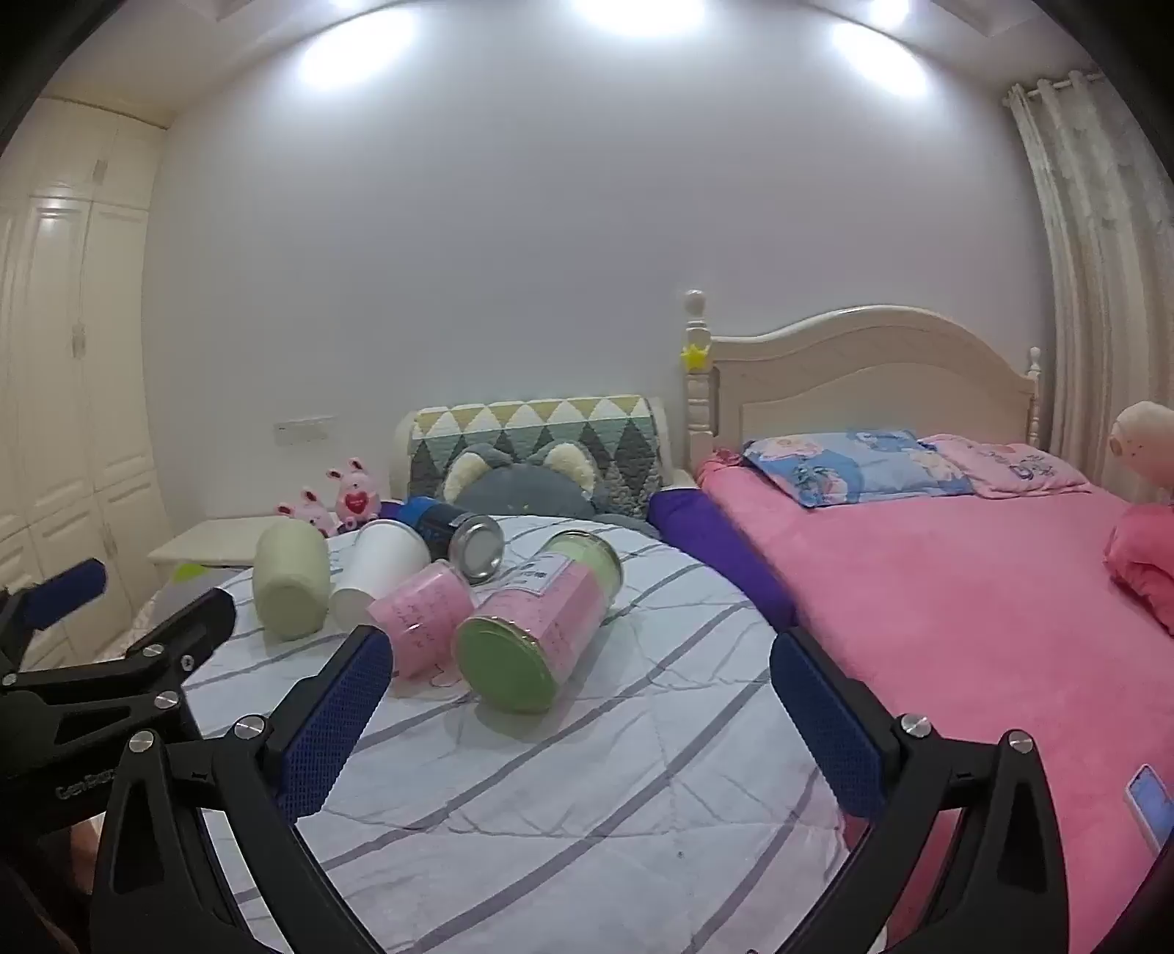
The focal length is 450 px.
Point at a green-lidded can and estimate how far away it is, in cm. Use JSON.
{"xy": [519, 647], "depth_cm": 22.0}
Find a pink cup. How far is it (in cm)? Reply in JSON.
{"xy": [422, 617], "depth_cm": 26.7}
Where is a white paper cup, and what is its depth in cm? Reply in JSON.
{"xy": [389, 551], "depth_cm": 33.8}
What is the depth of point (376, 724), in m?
0.226
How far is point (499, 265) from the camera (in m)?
1.167
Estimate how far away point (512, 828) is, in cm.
16.1
